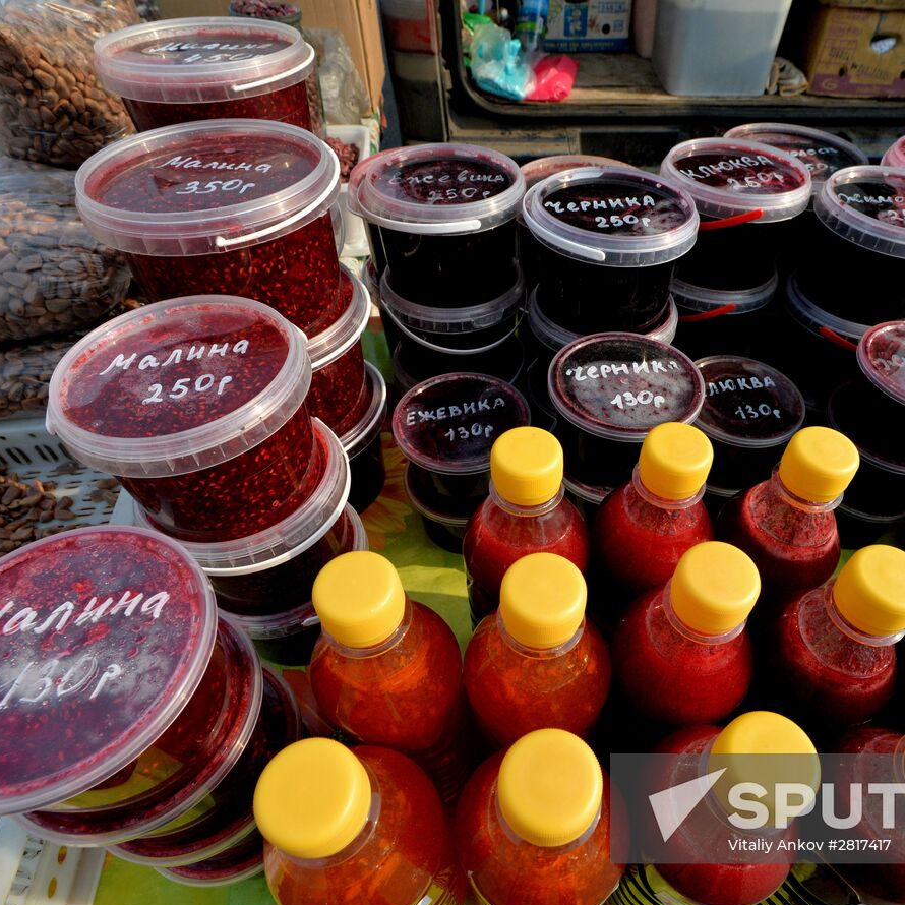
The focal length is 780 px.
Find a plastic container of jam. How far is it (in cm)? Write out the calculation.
Position in the image: (193, 415)
Endpoints: (68, 352), (321, 475)
Size in the image = √((321 - 68)² + (475 - 352)²) = 281 px
True size ≈ 11.6 cm
Distance = focal length × true size / size in the image = 780 × 11.6 / 281 = 32.2 cm
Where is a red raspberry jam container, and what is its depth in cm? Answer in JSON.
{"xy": [68, 684], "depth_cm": 24.6}
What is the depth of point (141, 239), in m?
0.332
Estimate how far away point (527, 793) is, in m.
0.238
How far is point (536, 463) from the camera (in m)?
0.302
